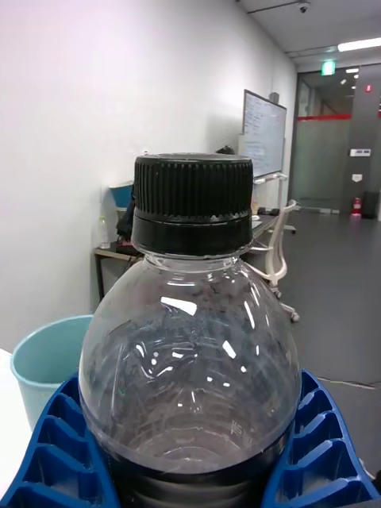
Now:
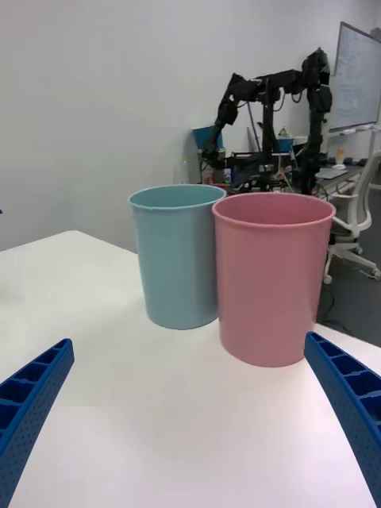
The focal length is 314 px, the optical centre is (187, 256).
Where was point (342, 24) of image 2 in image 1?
[245, 91]
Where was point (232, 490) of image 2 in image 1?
out of view
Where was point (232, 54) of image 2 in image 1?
[147, 114]
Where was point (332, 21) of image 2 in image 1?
[237, 86]
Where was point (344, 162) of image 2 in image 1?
[258, 212]
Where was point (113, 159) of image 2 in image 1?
[21, 226]
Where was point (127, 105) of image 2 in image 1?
[35, 168]
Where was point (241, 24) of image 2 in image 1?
[154, 87]
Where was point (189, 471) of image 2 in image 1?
out of view
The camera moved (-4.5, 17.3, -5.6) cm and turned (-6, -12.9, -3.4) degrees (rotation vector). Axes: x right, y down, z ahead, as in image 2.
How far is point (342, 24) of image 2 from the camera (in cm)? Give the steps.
Match in image 1: (245, 91)
Lens distortion: too large to triangulate
Depth by eye ~ 268.6 cm
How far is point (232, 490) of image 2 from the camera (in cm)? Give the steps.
Match in image 1: out of view, so can't triangulate
Depth by eye ~ 30.9 cm
